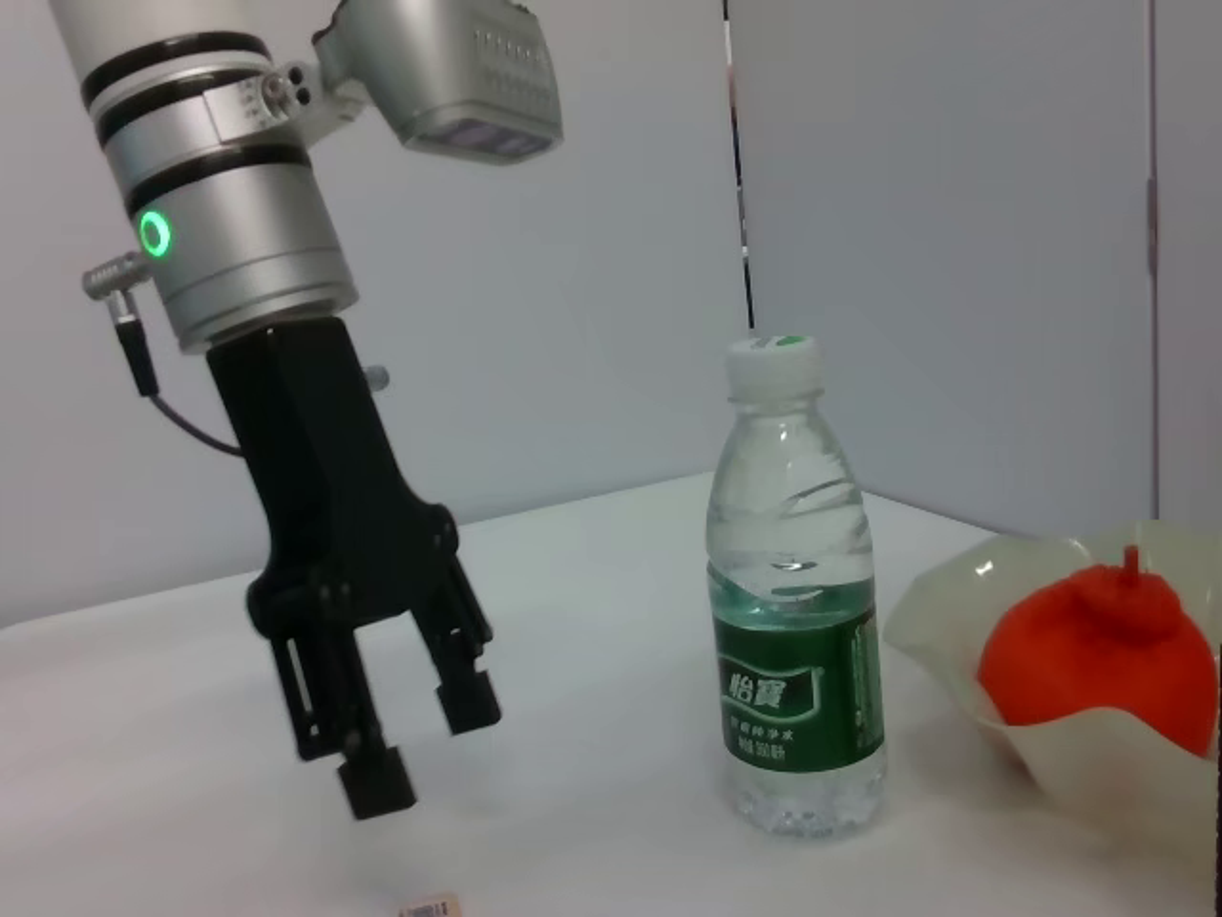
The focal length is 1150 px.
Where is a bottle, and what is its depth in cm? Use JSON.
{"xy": [791, 549], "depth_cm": 39.8}
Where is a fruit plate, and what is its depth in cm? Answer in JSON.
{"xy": [1100, 763], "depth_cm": 38.0}
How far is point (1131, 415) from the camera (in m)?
0.622
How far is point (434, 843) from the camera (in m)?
0.450
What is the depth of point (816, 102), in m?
0.825
